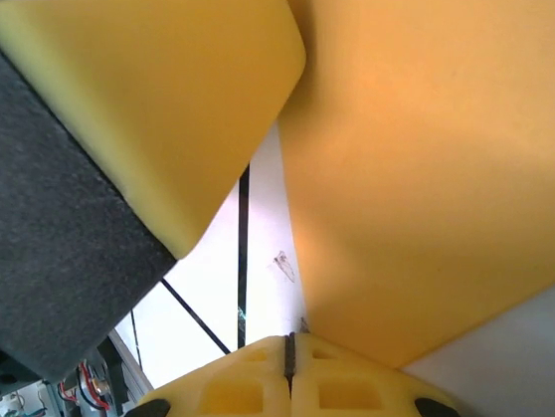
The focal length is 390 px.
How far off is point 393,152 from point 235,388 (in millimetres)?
49

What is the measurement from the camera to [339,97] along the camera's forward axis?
6.5 centimetres

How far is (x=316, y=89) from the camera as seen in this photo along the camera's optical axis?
0.224 feet

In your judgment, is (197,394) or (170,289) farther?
(170,289)

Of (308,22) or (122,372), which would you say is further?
(122,372)

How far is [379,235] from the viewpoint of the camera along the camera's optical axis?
6.7cm

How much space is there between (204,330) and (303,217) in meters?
0.078

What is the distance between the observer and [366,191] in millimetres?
66

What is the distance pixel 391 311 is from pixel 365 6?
50 mm

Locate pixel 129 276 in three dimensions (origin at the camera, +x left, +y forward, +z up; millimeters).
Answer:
(20, 53, -9)

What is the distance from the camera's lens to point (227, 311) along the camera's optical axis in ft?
0.394

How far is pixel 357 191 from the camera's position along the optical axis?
6.8 cm

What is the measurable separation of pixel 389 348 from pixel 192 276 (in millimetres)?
79

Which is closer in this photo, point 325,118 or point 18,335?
point 18,335

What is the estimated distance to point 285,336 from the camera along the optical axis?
87mm

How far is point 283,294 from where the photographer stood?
9.4cm

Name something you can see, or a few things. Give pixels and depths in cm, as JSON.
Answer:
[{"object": "paper", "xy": [442, 167], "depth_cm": 5.5}]

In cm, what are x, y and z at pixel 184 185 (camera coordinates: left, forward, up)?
(1.2, 5.1, 0.3)
